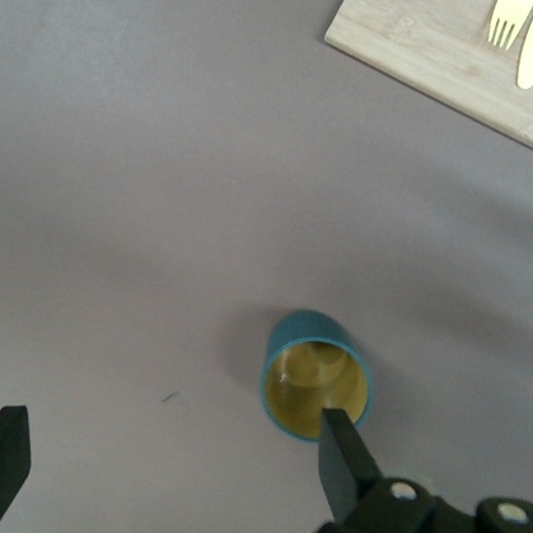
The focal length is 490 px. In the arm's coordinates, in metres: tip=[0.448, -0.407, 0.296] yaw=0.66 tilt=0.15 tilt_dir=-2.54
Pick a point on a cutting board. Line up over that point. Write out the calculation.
Cutting board: pixel (414, 14)
Where the gripper would land: (243, 289)
Gap right in the picture ≈ 0.146 m
Gap up in the picture ≈ 0.232 m
Picture right, in the arm's axes = (cos(yaw), sin(yaw)) = (cos(0.66), sin(0.66)) = (0.790, 0.613)
Picture up, in the arm's axes = (-sin(yaw), cos(yaw)) = (-0.613, 0.790)
Move = gap right * picture right + gap up * picture up = 0.146 * (0.790, 0.613) + 0.232 * (-0.613, 0.790) = (-0.027, 0.273) m
New position = tip + move = (0.448, -0.407) + (-0.027, 0.273) = (0.421, -0.134) m
Distance to move = sqrt((-0.027)^2 + 0.273^2) = 0.274 m
Already lined up (within 0.02 m)? 0.274 >= 0.02, so no
